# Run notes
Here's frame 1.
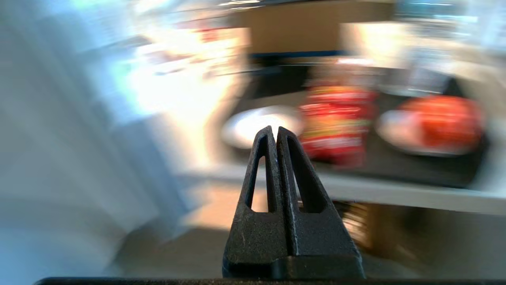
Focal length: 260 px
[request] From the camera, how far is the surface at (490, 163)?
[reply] 38.0 centimeters
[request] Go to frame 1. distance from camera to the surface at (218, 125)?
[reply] 54.1 centimeters
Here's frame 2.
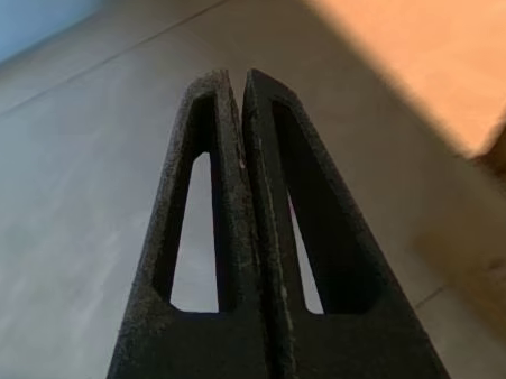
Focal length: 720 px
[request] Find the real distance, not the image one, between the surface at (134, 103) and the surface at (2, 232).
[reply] 28.7 centimeters
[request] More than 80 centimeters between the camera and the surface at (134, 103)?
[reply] yes
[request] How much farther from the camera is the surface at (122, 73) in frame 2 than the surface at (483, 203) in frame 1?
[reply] 83.2 centimeters
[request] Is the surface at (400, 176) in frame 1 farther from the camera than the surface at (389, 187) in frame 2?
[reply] no
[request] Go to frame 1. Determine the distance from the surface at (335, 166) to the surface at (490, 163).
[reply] 22.0 centimeters
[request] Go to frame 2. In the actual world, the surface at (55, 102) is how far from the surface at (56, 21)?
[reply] 12.9 centimeters
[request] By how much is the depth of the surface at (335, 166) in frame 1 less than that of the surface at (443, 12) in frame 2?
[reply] 88.6 centimeters
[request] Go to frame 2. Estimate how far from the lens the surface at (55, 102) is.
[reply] 114.0 centimeters
